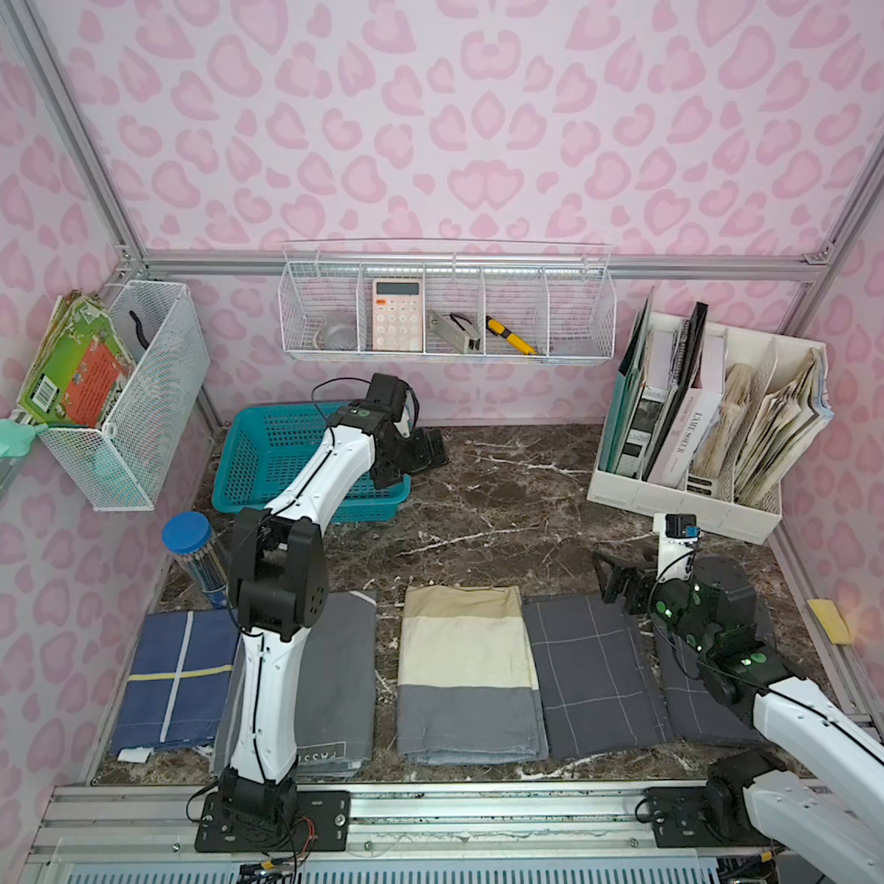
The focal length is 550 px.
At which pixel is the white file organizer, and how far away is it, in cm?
(707, 423), 94.8 cm
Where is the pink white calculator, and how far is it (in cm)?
(397, 327), 96.8 cm
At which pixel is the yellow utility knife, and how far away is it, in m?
(521, 346), 0.990 m
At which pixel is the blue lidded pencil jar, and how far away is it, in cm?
(188, 536), 80.8 cm
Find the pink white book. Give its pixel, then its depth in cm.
(677, 454), 101.0 cm
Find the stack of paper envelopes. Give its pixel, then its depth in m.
(777, 430), 0.937 m
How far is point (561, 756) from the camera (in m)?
0.794
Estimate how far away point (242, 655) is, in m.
0.876
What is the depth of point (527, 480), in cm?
113.5
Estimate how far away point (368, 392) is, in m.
0.820
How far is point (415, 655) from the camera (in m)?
0.885
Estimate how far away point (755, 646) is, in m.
0.648
